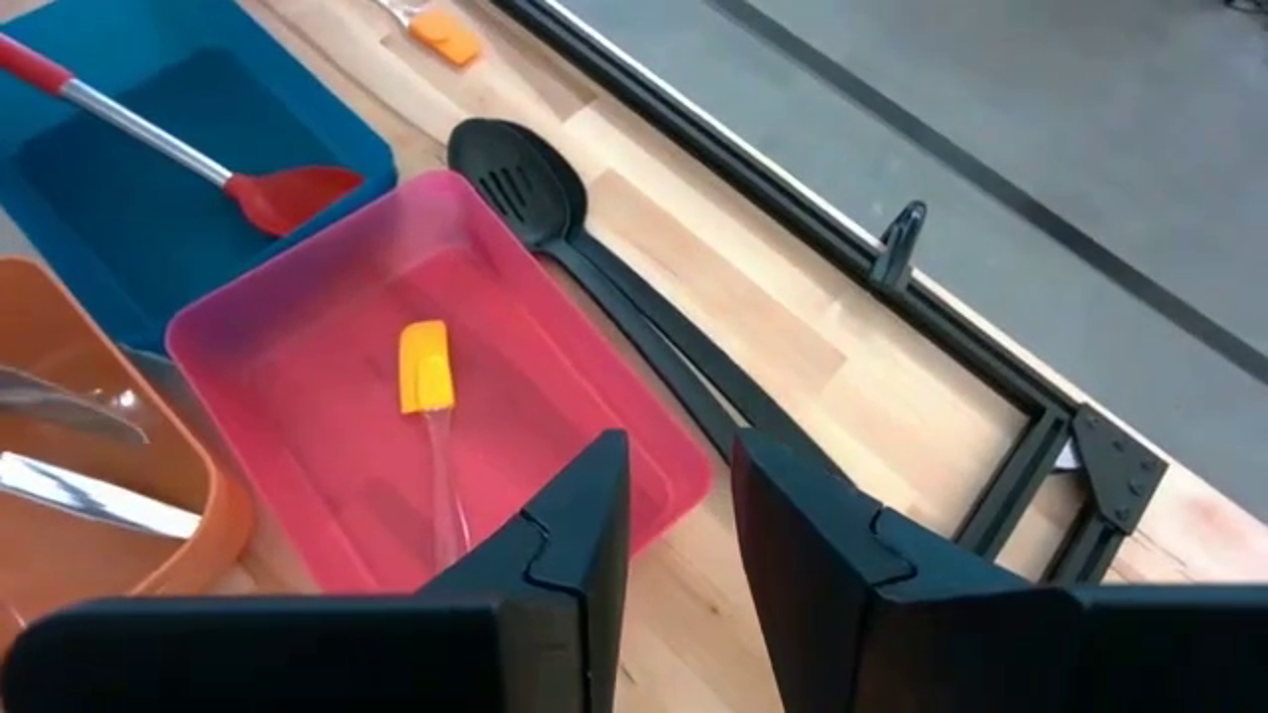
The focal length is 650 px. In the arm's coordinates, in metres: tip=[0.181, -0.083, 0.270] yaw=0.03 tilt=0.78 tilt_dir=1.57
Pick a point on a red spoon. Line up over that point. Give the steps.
Red spoon: at (284, 197)
Spot straight below the gripper: (633, 584)
Offset right in the picture ≈ -0.235 m
Offset up in the picture ≈ 0.241 m
Picture right, in the arm's axes = (cos(yaw), sin(yaw)) = (cos(0.03), sin(0.03)) = (1.000, 0.030)
Picture up, in the arm's axes = (-sin(yaw), cos(yaw)) = (-0.030, 1.000)
Move = offset right * picture right + offset up * picture up = -0.235 * (1.000, 0.030) + 0.241 * (-0.030, 1.000) = (-0.242, 0.234) m
New position = tip + move = (0.181, -0.083) + (-0.242, 0.234) = (-0.061, 0.151) m
Length of the move = sqrt((-0.242)^2 + 0.234^2) = 0.337 m
Lined up already (within 0.02 m)? 0.337 >= 0.02, so no
